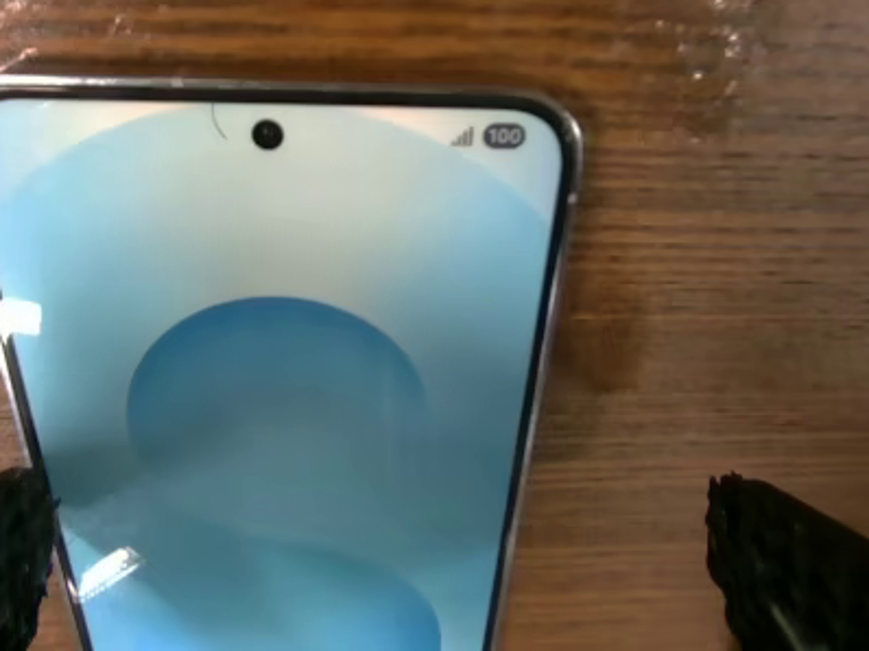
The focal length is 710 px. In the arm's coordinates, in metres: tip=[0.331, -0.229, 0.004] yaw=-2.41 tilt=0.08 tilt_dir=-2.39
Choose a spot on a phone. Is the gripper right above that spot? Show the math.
Phone: pixel (269, 250)
Where the gripper would land: (383, 467)
Gap right in the image ~ -0.014 m
Gap up in the image ~ 0.035 m
Image right, in the arm's axes = (cos(yaw), sin(yaw)) = (cos(-2.41), sin(-2.41)) = (-0.744, -0.668)
Image up, in the arm's axes = (-sin(yaw), cos(yaw)) = (0.668, -0.744)
Move = gap right * image right + gap up * image up = -0.014 * (-0.744, -0.668) + 0.035 * (0.668, -0.744) = (0.034, -0.017) m
Goal = tip + move = (0.331, -0.229) + (0.034, -0.017) = (0.365, -0.246) m
Distance to move = sqrt(0.034**2 + (-0.017)**2) = 0.038 m
Lined up (within 0.02 m)? 0.038 >= 0.02, so no
